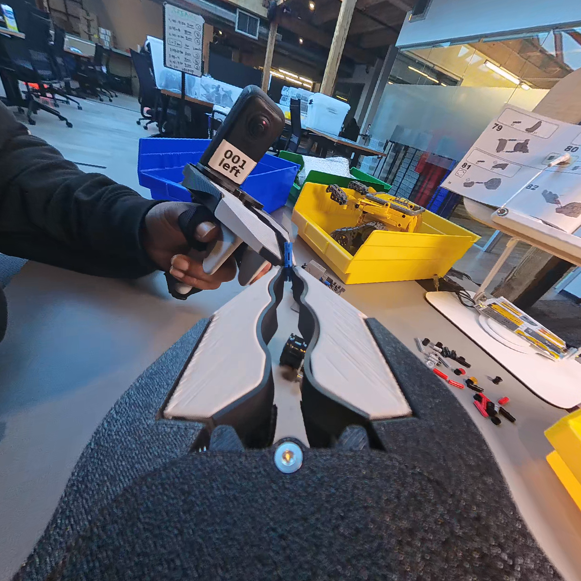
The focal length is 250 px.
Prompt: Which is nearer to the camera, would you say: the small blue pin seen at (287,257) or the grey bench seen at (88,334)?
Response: small blue pin

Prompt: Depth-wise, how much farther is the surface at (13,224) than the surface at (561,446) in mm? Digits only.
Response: 61

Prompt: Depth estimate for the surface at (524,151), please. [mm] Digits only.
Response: 357

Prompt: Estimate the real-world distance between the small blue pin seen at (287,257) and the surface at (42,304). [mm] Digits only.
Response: 253

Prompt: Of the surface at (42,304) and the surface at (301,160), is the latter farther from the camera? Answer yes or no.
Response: yes

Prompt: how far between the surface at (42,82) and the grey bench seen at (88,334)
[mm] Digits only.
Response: 4587

